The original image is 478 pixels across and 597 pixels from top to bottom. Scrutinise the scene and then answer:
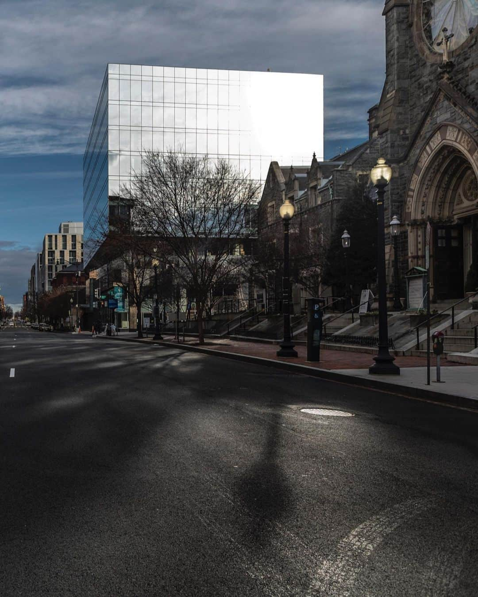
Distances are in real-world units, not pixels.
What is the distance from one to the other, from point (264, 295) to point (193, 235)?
63.3ft

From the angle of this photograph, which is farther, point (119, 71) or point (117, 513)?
point (119, 71)

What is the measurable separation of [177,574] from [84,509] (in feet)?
5.05

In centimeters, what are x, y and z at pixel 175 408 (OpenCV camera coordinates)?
(-103, 179, 1013)

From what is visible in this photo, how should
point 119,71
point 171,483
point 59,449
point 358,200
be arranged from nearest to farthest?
point 171,483 → point 59,449 → point 358,200 → point 119,71

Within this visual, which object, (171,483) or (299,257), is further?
(299,257)

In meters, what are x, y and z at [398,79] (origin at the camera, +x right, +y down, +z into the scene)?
(8.95, -12.30, 35.03)

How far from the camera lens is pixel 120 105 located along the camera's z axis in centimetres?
7588

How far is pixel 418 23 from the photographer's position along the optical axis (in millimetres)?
34469

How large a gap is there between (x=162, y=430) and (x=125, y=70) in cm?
7506

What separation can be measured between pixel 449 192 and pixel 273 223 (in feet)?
63.8

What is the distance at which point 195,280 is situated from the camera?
32.9 metres

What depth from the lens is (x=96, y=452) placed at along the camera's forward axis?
6988 mm

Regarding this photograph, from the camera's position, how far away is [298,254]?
44688 mm

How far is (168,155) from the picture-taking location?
34812mm

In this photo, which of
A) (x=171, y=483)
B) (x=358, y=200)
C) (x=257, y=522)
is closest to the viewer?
(x=257, y=522)

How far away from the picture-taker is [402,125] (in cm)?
3494

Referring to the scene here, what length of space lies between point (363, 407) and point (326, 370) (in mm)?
5235

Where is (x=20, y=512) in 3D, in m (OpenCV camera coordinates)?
(-1.71, 1.68, 4.90)

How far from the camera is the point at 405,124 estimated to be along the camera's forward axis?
115ft

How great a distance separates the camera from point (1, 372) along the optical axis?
1691cm

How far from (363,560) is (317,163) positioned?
51948mm

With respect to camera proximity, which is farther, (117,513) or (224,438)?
(224,438)
